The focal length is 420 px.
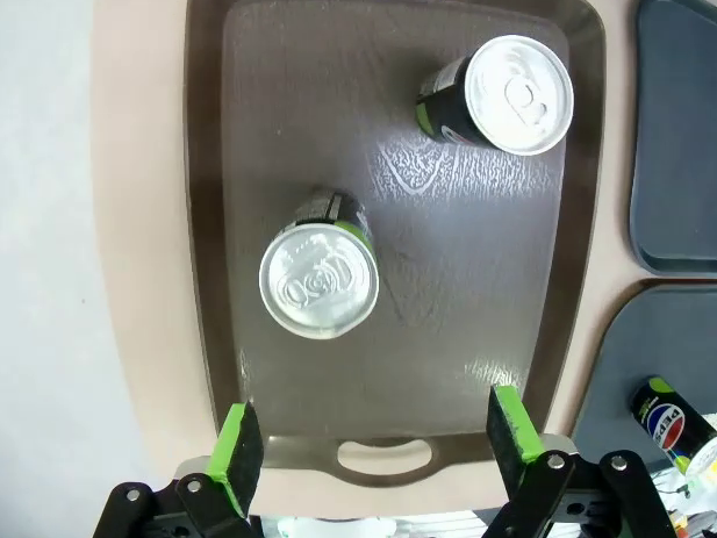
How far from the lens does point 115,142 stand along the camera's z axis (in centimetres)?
26.6

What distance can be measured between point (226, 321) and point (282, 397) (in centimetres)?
8.5

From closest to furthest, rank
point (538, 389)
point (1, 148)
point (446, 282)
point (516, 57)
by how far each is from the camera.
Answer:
point (516, 57) < point (446, 282) < point (538, 389) < point (1, 148)

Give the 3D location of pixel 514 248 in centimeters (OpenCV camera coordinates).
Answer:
(11.8, -1.6, 30.6)

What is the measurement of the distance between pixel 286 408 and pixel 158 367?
118 mm

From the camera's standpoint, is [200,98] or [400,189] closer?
[200,98]

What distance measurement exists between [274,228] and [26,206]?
3.793 ft

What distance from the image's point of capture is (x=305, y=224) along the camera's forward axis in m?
0.173

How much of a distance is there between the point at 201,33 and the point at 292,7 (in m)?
0.063

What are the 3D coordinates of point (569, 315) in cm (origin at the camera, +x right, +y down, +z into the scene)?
(16.8, 3.6, 30.5)

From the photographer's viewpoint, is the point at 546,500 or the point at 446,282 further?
the point at 446,282

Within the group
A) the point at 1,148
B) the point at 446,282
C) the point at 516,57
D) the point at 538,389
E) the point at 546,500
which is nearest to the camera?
the point at 546,500

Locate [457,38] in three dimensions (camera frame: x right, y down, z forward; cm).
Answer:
(6.8, -15.8, 25.4)

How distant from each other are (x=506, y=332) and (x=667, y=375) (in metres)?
0.230

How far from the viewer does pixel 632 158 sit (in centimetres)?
28.7

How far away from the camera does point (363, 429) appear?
35.5 cm

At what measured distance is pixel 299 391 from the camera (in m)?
0.339

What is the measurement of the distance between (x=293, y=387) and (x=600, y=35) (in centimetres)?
36.4

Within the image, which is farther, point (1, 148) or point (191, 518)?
point (1, 148)

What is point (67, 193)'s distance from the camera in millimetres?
967

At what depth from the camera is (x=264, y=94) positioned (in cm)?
26.2

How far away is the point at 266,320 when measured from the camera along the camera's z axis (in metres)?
0.316

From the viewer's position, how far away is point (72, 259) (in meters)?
1.034
